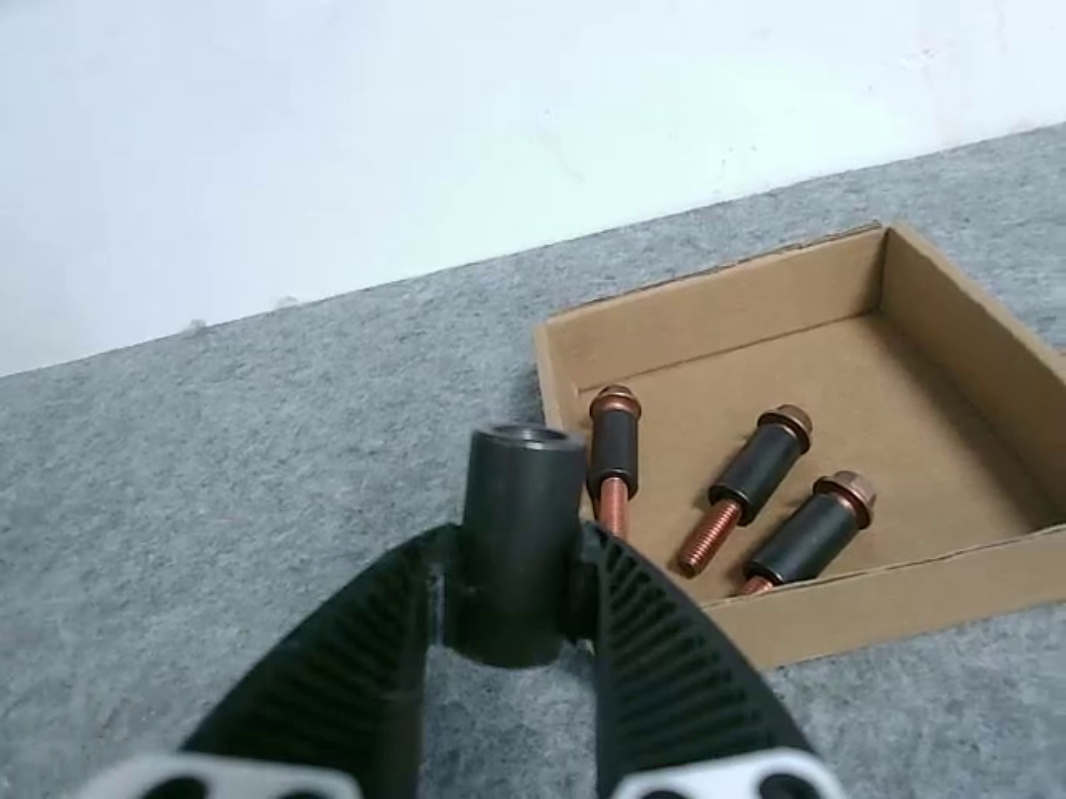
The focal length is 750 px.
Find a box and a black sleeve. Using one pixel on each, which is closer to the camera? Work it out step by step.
Box: pixel (983, 358), depth ≈ 25.4 cm
Black sleeve: pixel (520, 500), depth ≈ 12.2 cm
Comparison: 12.2 < 25.4
Closer to the camera: black sleeve
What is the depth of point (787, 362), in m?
0.310
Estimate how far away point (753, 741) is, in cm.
7.9
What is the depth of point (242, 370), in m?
0.424
